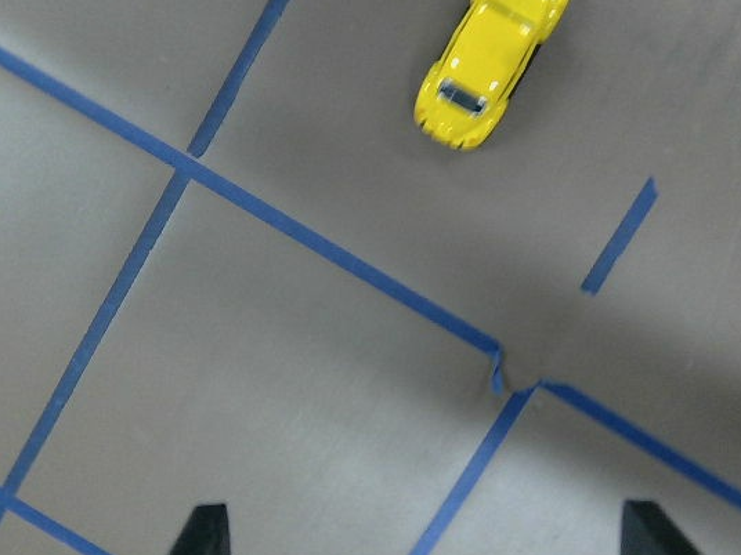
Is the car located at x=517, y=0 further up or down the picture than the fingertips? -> up
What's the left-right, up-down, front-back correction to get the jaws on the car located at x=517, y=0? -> right 6.3 centimetres, up 18.7 centimetres, forward 20.4 centimetres
